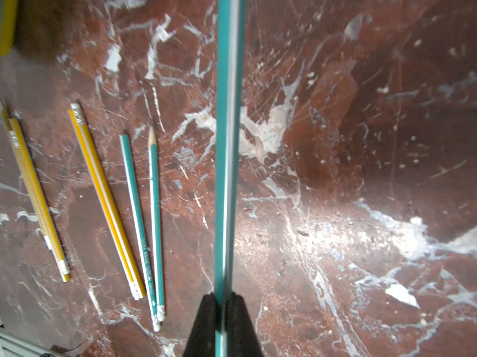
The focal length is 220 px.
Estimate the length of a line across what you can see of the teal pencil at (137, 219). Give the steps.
Actual size ≈ 19.4 cm
Endpoints: (123, 134), (157, 331)
Apparent size = √((157 - 123)² + (331 - 134)²) = 200 px
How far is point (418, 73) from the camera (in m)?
0.104
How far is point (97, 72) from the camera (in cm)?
19.1
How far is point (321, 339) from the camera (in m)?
0.159
